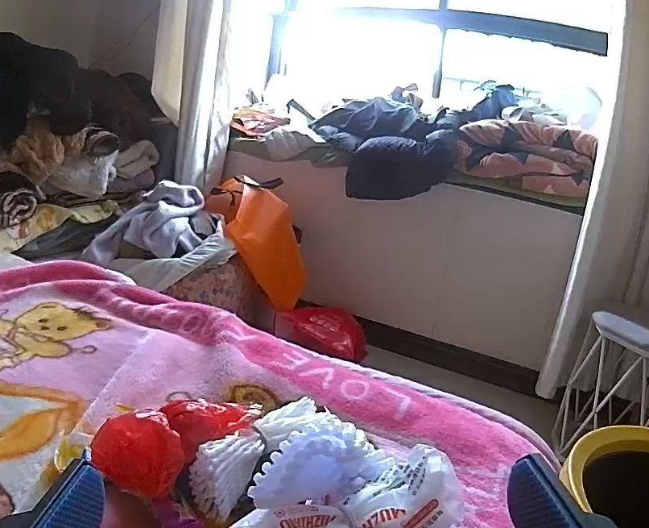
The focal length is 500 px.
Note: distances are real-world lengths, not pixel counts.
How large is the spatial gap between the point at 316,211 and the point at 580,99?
106.3cm

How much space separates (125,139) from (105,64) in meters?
0.839

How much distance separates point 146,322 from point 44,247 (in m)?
1.151

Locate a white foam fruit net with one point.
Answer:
(299, 456)

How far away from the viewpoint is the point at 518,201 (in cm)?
149.6

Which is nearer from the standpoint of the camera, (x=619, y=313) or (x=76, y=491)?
(x=76, y=491)

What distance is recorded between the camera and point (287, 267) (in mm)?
1703

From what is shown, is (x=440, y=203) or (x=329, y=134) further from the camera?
(x=329, y=134)

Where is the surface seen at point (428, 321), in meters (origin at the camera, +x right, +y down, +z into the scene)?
(0.371, 0.197, 1.728)

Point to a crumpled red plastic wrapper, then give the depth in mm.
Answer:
(143,456), 254 mm

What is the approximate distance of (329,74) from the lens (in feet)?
8.000

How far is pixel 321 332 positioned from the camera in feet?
5.347

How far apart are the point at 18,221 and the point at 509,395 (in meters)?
1.758

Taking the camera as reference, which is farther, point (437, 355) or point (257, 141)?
point (257, 141)

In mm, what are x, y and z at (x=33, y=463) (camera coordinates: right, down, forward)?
(-226, 148, 313)

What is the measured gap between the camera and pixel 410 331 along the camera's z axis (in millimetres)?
1767

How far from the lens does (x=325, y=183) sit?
5.962ft

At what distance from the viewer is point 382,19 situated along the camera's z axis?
90.67 inches

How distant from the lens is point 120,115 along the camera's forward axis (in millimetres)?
1761
